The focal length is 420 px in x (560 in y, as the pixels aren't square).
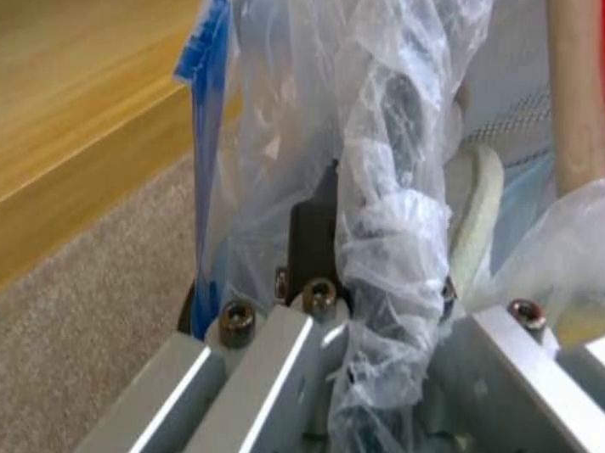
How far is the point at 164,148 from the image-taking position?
0.476 m

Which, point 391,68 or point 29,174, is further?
point 29,174

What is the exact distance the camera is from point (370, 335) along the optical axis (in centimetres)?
9.2

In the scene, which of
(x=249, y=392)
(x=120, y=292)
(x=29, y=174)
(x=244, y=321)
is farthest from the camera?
(x=120, y=292)

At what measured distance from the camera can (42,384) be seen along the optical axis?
36.8 centimetres

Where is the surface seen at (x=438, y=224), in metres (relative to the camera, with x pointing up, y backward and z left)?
(0.000, -0.095, -0.031)

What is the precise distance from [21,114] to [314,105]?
371 millimetres

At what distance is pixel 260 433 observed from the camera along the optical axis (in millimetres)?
70

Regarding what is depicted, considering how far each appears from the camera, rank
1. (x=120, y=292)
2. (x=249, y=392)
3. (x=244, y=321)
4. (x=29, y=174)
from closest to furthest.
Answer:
(x=249, y=392), (x=244, y=321), (x=29, y=174), (x=120, y=292)

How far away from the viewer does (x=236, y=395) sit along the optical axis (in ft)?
0.245

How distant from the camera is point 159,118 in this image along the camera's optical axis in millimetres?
439

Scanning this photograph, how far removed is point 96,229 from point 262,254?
0.358m

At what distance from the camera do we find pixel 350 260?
9.5 cm

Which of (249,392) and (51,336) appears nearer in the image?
(249,392)

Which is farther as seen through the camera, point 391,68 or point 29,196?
point 29,196

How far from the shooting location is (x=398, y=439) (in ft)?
0.303

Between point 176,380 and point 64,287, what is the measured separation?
0.389 m

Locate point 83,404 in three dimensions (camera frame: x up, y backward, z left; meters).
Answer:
(-0.115, -0.368, 0.189)

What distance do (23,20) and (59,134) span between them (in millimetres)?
135

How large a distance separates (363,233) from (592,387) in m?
0.049

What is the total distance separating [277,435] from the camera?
0.076 metres

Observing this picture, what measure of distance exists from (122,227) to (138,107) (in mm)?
102

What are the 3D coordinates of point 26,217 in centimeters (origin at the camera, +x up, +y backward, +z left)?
(0.6, -36.9, 24.3)
